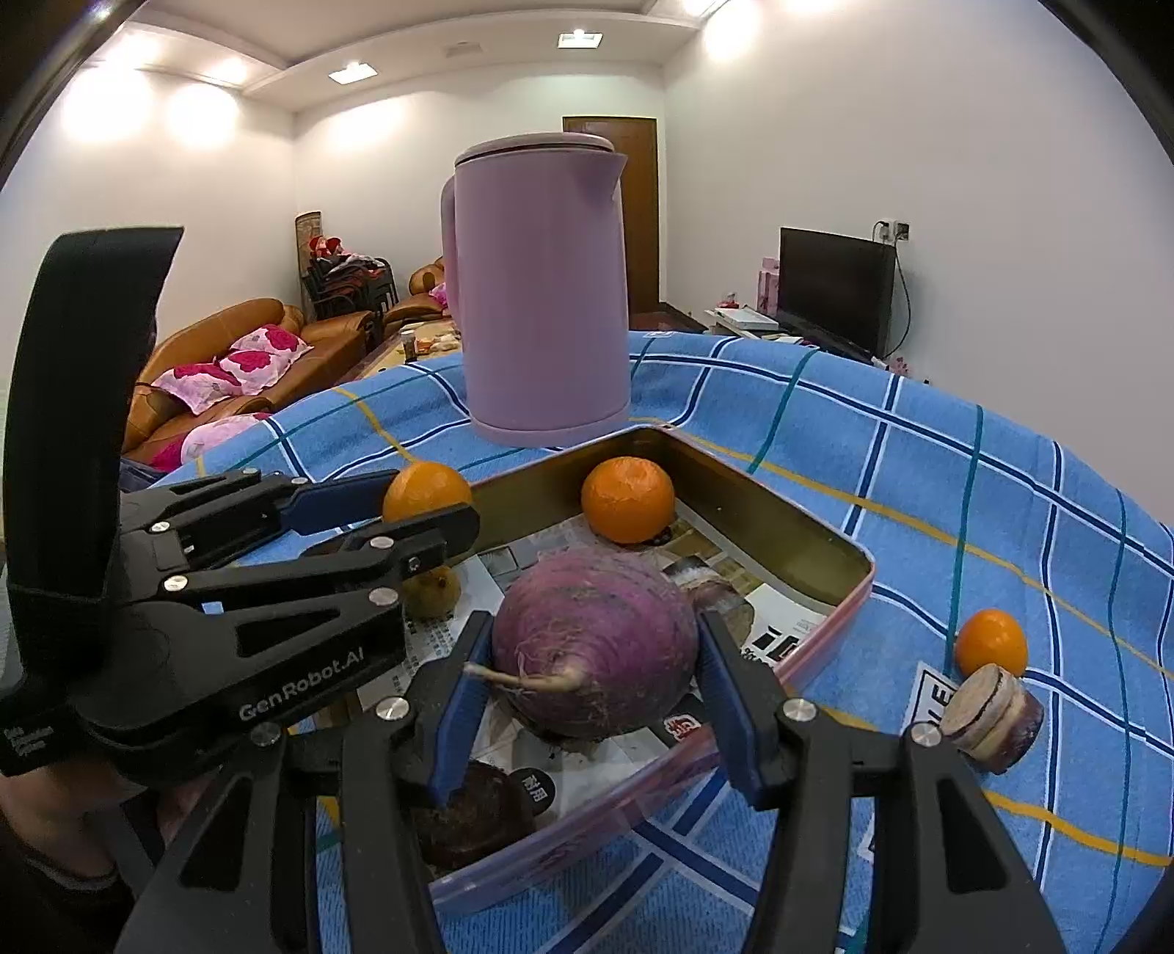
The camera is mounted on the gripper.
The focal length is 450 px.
width of the big purple rooted turnip in scene: 48mm.
closest to lens, the kettle or the big purple rooted turnip: The big purple rooted turnip.
